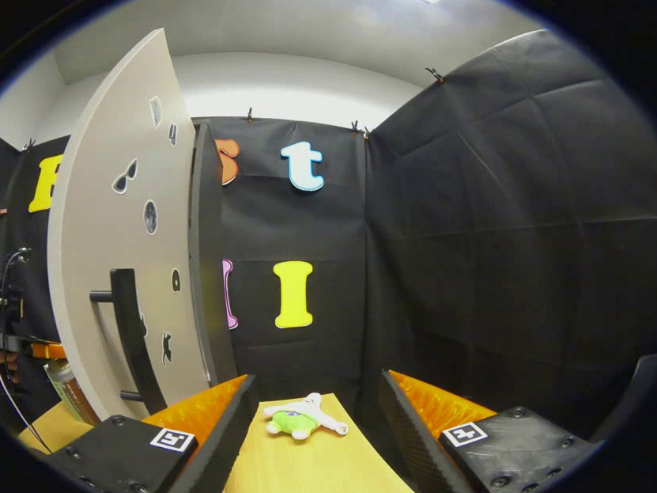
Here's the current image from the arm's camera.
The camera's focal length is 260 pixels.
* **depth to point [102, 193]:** 134 mm.
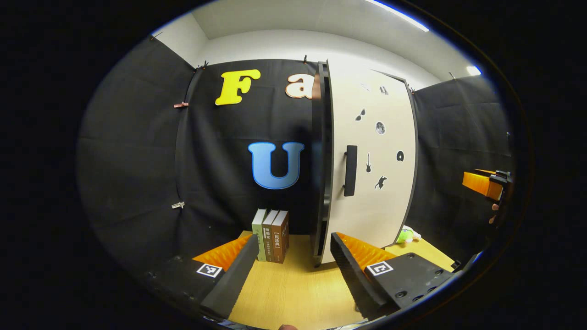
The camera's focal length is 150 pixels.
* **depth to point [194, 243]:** 688 mm.
